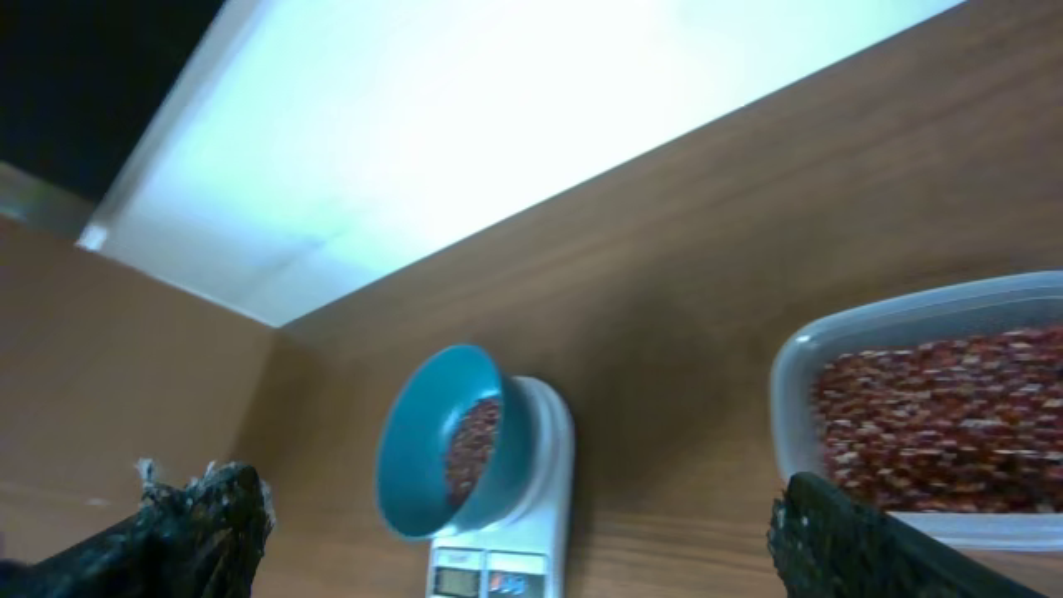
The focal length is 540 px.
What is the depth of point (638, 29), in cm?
48.2
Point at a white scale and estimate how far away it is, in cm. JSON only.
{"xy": [500, 562], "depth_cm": 45.5}
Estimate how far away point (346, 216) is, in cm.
79.5
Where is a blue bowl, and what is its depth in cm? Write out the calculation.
Location: (459, 379)
Edge pixels: (455, 346), (455, 532)
Size in pixels = 532 − 346 = 186 px
Real size ≈ 16.5 cm
Distance from the camera = focal length × real size ÷ size in pixels = 540 × 16.5 ÷ 186 = 47.9 cm
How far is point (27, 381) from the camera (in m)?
0.874
